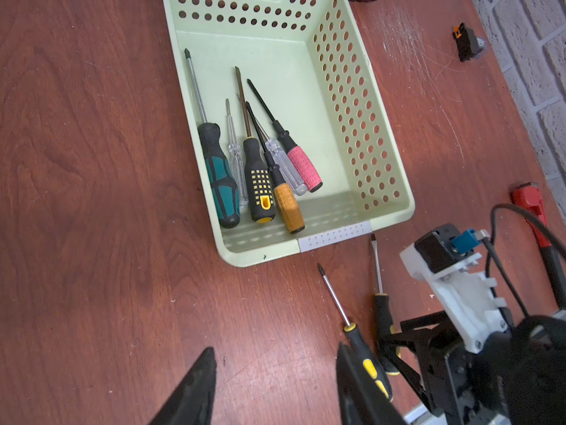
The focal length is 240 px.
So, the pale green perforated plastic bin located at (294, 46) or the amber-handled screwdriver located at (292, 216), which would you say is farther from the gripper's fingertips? the pale green perforated plastic bin
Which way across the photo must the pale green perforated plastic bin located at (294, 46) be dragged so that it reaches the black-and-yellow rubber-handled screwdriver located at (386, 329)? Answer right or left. right
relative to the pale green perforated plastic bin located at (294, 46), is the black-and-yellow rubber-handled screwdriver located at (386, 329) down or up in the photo down
